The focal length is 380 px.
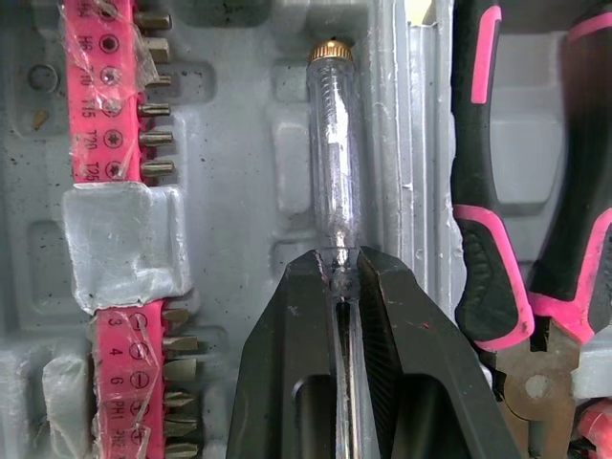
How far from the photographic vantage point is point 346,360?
95 millimetres

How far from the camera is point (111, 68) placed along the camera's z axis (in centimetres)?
9.1

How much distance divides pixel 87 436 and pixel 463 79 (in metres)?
0.14

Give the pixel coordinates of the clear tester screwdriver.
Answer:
(332, 163)

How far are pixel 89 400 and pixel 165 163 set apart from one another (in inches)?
2.62

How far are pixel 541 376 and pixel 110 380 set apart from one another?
122mm

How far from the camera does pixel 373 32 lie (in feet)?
0.32

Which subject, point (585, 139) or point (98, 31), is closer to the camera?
point (98, 31)

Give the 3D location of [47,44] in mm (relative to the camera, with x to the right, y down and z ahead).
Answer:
(-70, -50, 99)

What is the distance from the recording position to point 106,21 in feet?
0.30

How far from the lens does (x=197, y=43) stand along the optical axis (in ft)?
0.34

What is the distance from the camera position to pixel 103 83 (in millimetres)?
91

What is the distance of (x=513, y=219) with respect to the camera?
11.3cm

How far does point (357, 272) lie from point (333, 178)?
0.03 meters

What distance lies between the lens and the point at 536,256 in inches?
4.54

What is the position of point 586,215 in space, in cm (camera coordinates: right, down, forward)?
(8.3, -0.5, 10.9)
